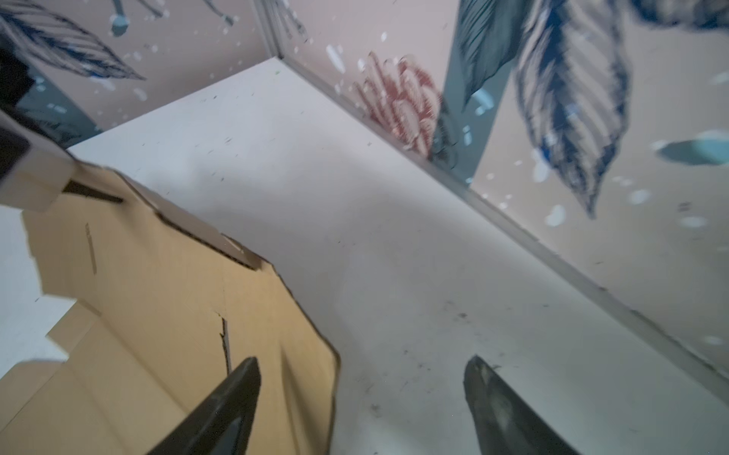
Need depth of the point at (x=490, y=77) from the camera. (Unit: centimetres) 29.7 cm.
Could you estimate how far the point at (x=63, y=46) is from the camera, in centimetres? 49.4 cm.
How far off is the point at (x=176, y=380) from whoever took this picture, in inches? 9.9 in.
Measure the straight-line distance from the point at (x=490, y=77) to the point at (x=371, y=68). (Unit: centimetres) 23.0 cm.
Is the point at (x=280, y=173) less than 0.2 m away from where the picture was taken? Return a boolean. False
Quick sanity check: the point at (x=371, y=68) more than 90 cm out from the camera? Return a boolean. False
